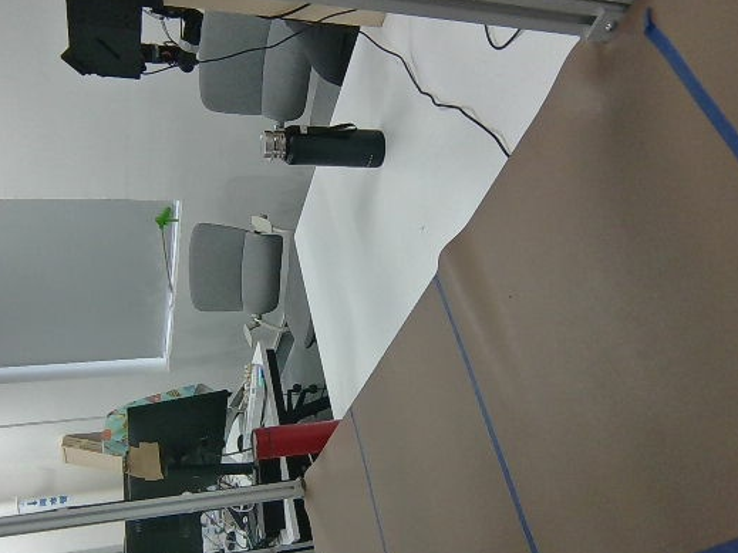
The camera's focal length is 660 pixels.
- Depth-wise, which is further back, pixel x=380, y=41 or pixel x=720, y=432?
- pixel x=380, y=41
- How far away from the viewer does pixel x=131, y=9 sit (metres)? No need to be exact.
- 1.1m
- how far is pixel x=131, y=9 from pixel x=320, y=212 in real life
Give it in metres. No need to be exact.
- 0.7m
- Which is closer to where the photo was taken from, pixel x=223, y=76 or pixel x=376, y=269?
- pixel x=376, y=269
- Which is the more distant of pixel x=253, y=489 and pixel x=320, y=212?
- pixel x=320, y=212
